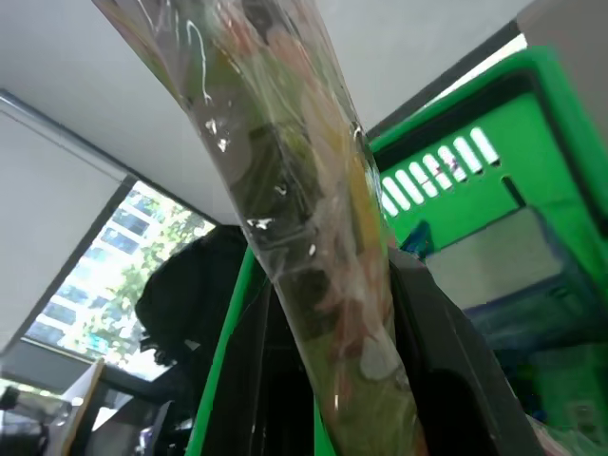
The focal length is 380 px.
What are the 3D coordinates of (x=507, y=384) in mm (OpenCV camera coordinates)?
(33, 25, 59)

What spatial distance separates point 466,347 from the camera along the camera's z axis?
0.06 m

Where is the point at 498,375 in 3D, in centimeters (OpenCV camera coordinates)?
(3.1, 2.4, 6.0)

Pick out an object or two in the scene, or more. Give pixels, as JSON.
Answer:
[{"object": "box", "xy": [304, 237]}, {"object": "basket", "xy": [532, 143]}]

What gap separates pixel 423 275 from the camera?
7.6 cm

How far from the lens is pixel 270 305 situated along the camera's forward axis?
0.233 ft

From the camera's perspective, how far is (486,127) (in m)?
0.28

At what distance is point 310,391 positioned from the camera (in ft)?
0.22

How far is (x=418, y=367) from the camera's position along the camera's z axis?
62 millimetres

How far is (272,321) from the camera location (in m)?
0.07

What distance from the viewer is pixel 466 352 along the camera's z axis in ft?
0.20
